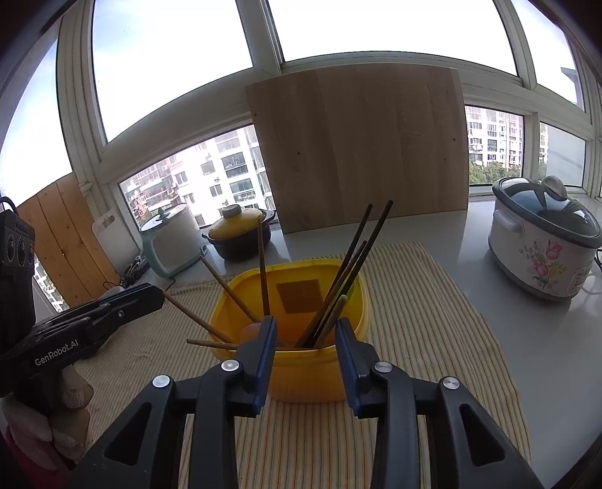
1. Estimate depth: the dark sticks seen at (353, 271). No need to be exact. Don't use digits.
Two hundred six millimetres.
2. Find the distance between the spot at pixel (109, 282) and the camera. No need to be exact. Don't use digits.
Five hundred seventy-one millimetres.
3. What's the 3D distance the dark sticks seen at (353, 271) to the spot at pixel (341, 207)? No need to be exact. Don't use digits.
Four hundred nine millimetres.
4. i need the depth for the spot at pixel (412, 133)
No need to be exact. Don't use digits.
Four hundred sixty-two millimetres.
